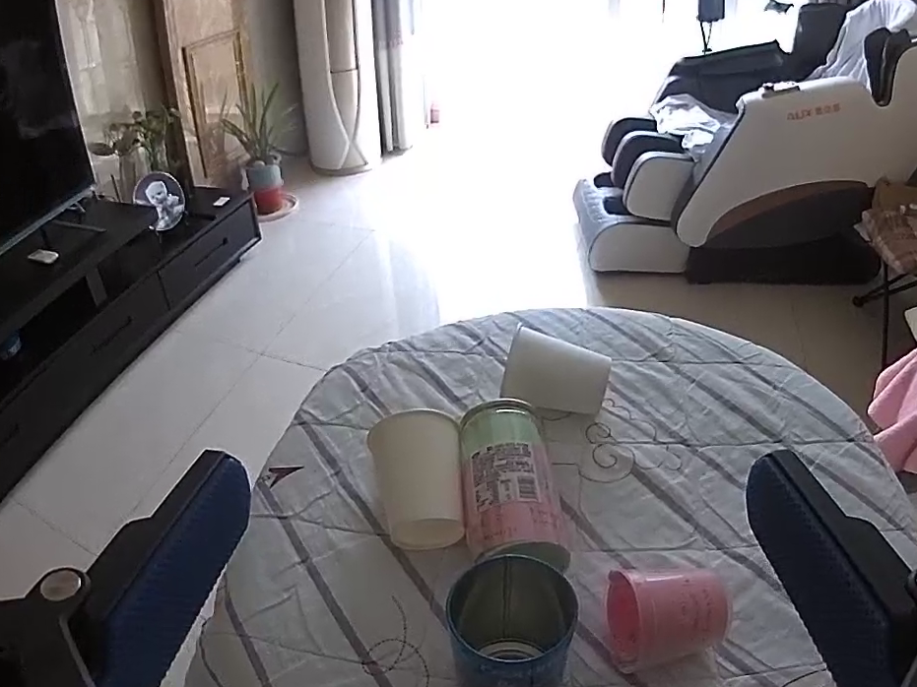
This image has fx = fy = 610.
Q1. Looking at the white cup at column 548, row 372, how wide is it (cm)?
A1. ~5.9 centimetres.

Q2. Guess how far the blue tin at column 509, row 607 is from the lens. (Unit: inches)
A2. ~12.9 inches.

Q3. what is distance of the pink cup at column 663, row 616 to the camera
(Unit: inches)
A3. ~12.1 inches.

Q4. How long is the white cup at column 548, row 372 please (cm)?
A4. ~8.7 centimetres.

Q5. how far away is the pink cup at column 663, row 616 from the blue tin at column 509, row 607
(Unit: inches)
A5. ~3.6 inches.

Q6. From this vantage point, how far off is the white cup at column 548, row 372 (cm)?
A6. ~50.4 centimetres.

